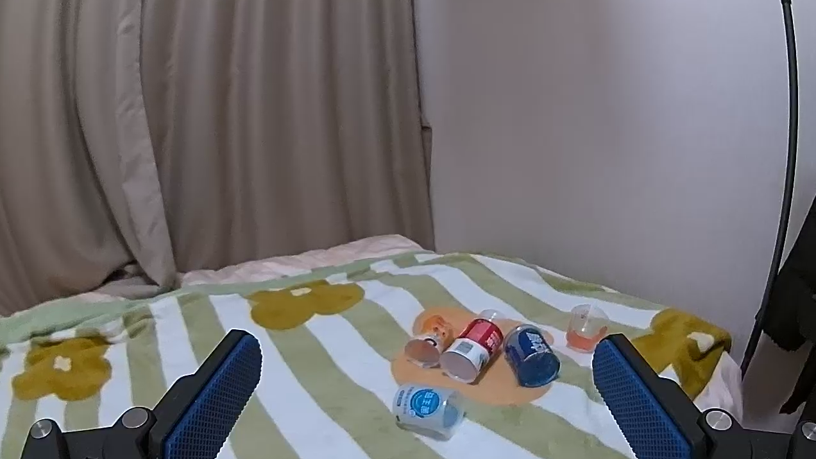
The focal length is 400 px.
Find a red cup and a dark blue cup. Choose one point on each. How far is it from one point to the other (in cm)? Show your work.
Red cup: pixel (473, 349), depth ≈ 55.3 cm
Dark blue cup: pixel (532, 356), depth ≈ 51.3 cm
Difference in the image plane ≈ 7.8 cm
Depth difference = 55.3 − 51.3 = 4.0 cm
Distance = √(difference in the image plane² + depth difference²) = √(7.8² + 4.0²) = 8.8 cm
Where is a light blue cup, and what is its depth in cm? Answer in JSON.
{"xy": [427, 409], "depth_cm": 43.3}
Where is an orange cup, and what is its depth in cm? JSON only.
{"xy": [430, 335], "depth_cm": 60.9}
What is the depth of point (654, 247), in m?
0.819
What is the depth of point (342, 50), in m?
1.245
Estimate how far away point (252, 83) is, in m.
1.074
